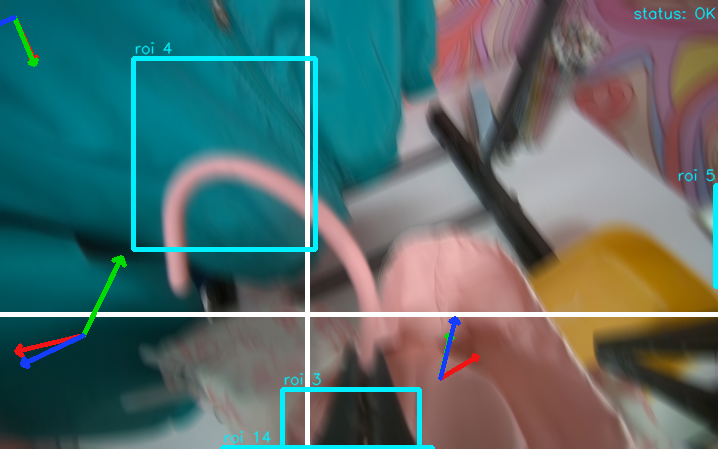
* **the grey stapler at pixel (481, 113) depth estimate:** 0.530m.
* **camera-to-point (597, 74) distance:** 0.554m.
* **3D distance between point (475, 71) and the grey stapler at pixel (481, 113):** 0.229m.
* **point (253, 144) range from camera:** 0.206m.
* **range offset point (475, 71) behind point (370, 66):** 0.401m.
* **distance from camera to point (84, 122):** 0.132m.
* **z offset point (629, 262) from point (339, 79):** 0.126m.
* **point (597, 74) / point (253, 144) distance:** 0.744m.
